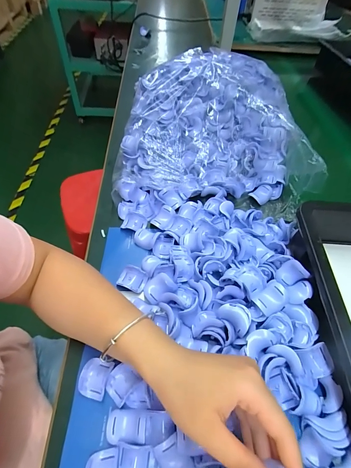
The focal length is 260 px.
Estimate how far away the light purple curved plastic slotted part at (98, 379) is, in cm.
28.3
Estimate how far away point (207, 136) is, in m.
0.448
